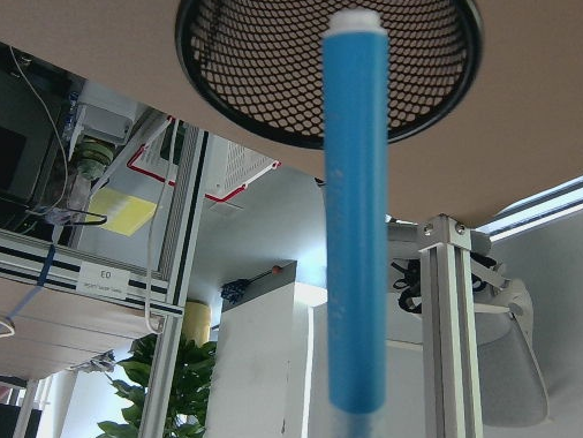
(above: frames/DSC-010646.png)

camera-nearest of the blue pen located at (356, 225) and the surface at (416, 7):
The blue pen located at (356, 225)
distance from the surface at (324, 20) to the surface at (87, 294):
775 mm
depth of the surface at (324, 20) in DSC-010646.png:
221 mm
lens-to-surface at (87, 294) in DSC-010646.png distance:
884 mm
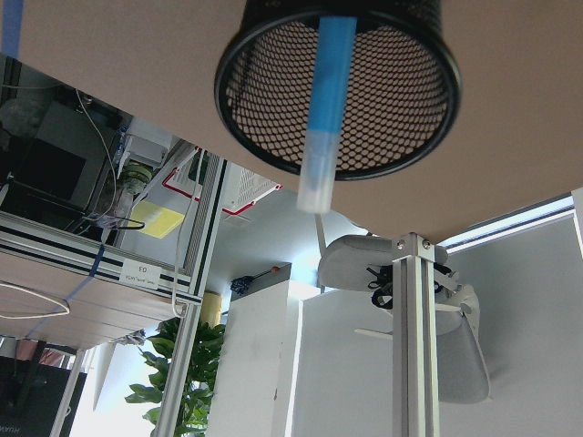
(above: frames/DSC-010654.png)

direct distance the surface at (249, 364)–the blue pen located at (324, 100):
3076 mm
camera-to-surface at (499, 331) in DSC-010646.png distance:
1523 mm
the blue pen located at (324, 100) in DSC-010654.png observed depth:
155 mm
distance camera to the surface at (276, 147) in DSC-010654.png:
195 mm
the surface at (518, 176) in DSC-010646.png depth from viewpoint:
382 mm
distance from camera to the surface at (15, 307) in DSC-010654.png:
1179 mm
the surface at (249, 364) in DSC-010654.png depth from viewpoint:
3013 mm
